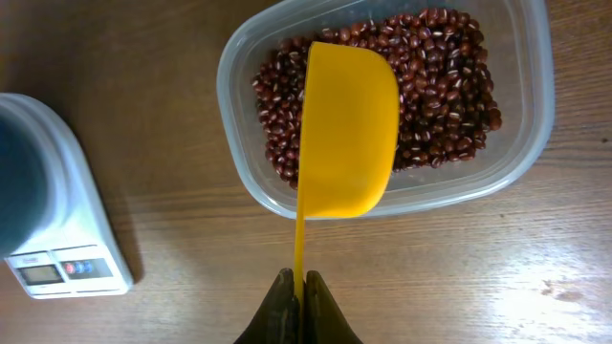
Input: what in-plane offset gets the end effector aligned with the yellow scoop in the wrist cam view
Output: right 0.016 metres and up 0.051 metres
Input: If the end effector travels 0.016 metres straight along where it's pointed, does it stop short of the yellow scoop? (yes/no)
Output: yes
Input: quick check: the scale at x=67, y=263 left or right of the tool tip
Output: left
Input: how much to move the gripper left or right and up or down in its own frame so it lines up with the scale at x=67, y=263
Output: left 0.252 metres and down 0.154 metres
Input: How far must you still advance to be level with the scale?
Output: 0.183 metres
